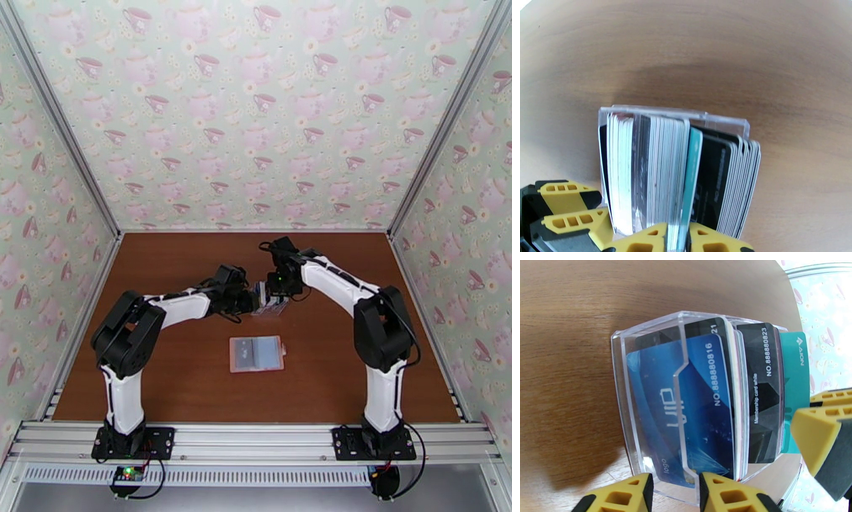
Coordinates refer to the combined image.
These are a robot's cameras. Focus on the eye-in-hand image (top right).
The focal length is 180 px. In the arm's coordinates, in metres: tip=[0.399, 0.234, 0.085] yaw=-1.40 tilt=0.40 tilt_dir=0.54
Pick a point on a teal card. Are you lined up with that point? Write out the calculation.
Teal card: pixel (692, 166)
Spot straight below the gripper: (689, 218)
Offset right in the picture ≈ 0.002 m
Offset up in the picture ≈ 0.034 m
Picture right, in the arm's axes = (cos(yaw), sin(yaw)) = (cos(-1.40), sin(-1.40)) = (0.170, -0.985)
Picture up, in the arm's axes = (-sin(yaw), cos(yaw)) = (0.985, 0.170)
Move = offset right × picture right + offset up × picture up = 0.002 × (0.170, -0.985) + 0.034 × (0.985, 0.170) = (0.034, 0.004) m
Target = tip + move = (0.399, 0.234) + (0.034, 0.004) = (0.433, 0.238) m
Distance to move = √(0.034² + 0.004²) = 0.034 m
Lined up (within 0.02 m)? 0.034 ≥ 0.02, so no
